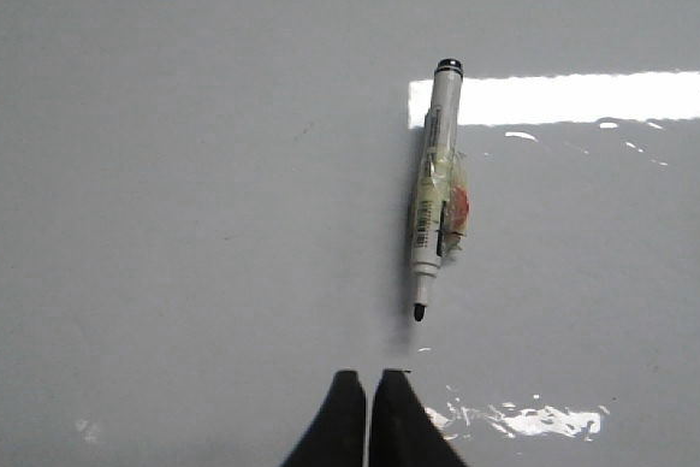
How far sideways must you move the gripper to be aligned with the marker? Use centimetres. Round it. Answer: right: 3cm
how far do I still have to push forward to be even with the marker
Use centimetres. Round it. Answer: 18cm
